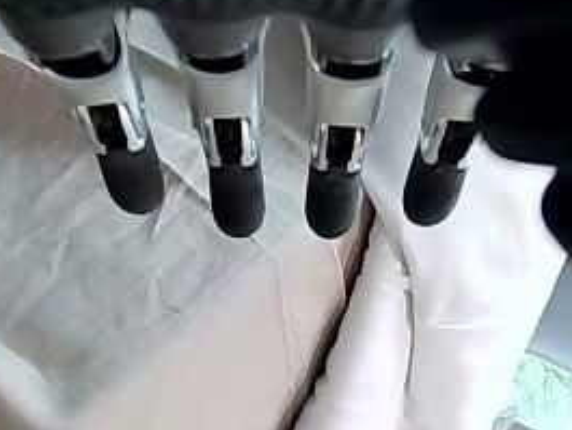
Query: How far is the surface at (430, 238) from where the picture was taken? [millimetres]
Result: 406 mm
Query: Who's farther from the camera here, the surface at (370, 16) or the surface at (244, 325)?
Result: the surface at (244, 325)
Query: Determine whether the surface at (126, 143) is located at a distance greater than 300 mm from the camera. Write 1 for yes and 0 for no.
Result: 0
